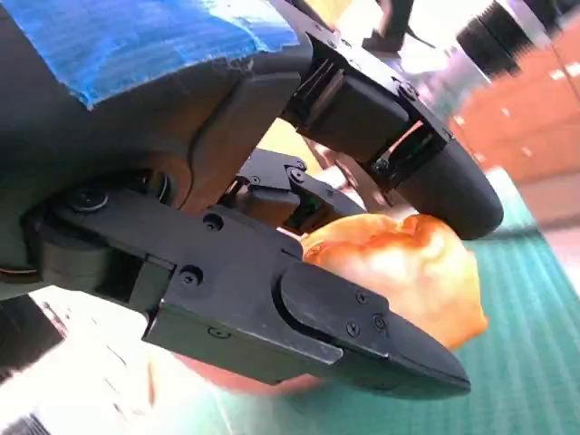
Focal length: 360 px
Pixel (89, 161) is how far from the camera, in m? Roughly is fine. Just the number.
0.06
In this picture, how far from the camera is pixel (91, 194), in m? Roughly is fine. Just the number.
0.06
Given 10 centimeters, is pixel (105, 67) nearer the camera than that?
Yes.
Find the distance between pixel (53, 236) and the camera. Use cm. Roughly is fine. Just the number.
6
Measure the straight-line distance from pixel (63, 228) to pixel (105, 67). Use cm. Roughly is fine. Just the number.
3
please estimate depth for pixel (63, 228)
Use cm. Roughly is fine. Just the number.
6
